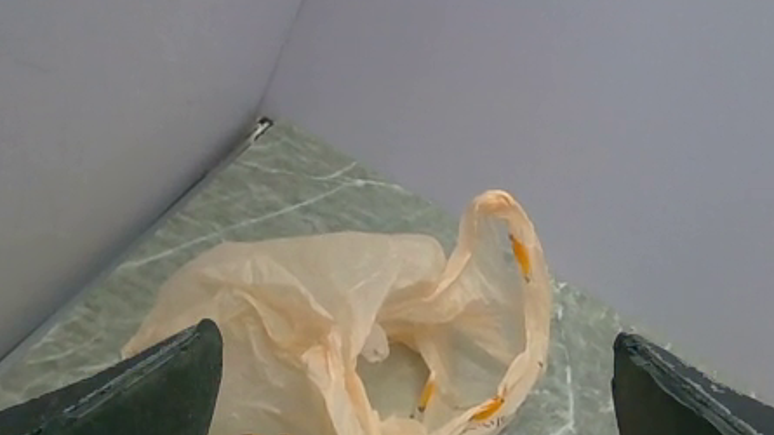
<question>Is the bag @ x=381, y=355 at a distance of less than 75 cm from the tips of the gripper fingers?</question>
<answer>yes</answer>
